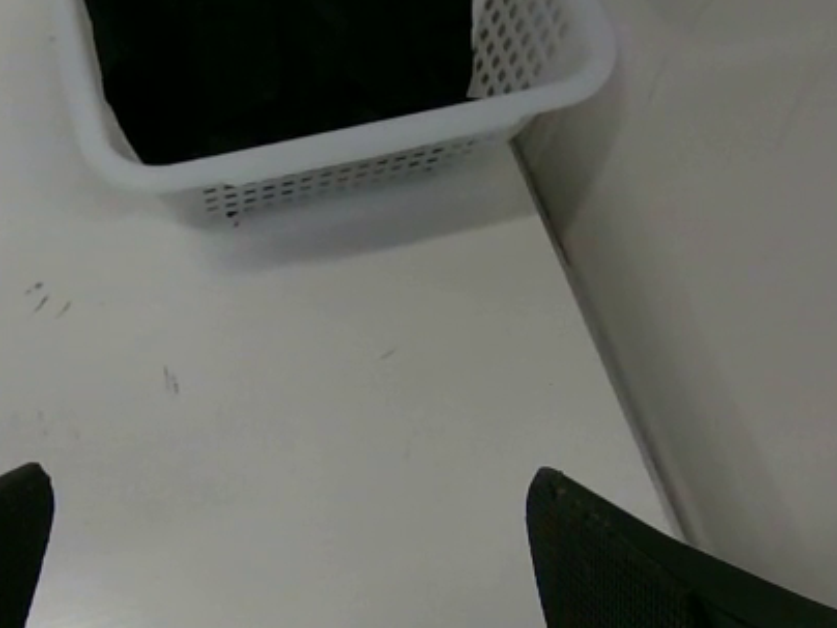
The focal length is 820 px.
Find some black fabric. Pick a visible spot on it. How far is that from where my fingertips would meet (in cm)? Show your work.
Where the fingertips would meet: at (286, 484), depth: about 14.9 cm
Black fabric: at (262, 13), depth: about 42.7 cm
Forward = object depth - fingertip depth = 42.7 - 14.9 = 27.8 cm
Right of the fingertips: about -2.4 cm
Down from the fingertips: about -21.2 cm
Distance = sqrt(forward^2 + right^2 + down^2) = sqrt(27.8^2 + (-2.4)^2 + (-21.2)^2) = 35.0 cm
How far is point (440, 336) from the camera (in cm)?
45.3
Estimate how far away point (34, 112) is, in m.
0.500
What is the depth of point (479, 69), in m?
0.488
